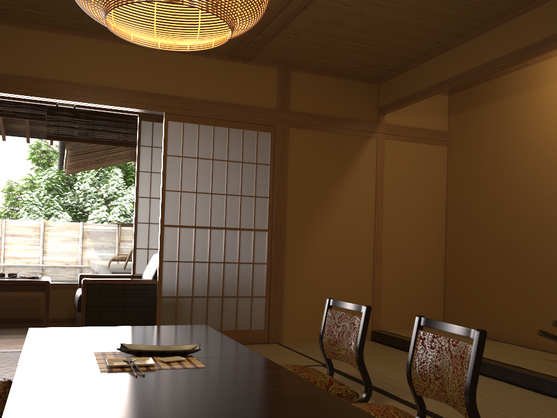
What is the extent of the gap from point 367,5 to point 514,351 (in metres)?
2.84

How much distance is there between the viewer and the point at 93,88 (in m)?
4.47

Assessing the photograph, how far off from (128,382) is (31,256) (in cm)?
1047

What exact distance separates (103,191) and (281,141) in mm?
11996

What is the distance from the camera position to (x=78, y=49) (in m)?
4.46

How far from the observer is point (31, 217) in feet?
53.0

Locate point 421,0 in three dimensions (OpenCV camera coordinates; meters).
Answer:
(0.94, -1.37, 3.76)

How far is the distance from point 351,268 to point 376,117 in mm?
1473

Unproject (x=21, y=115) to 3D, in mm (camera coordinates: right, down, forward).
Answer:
(-2686, -980, 5881)

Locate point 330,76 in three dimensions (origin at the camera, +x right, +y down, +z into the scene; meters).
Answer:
(0.48, -1.24, 5.28)

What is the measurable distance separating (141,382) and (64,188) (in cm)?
1607

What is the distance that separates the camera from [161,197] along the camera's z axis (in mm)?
4648

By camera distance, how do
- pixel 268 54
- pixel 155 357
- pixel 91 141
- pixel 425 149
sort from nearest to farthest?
pixel 155 357 < pixel 268 54 < pixel 425 149 < pixel 91 141

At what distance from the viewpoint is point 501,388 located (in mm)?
3518

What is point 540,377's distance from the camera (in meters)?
3.45

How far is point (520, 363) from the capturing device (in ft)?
12.7

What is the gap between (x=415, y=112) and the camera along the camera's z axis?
561cm

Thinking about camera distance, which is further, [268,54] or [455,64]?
[268,54]

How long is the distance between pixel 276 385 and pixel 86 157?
810cm

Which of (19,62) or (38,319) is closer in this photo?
(19,62)

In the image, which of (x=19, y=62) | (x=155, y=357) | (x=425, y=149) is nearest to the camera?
(x=155, y=357)

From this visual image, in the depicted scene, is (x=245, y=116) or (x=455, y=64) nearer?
(x=455, y=64)

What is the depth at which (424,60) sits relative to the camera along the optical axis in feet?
15.8
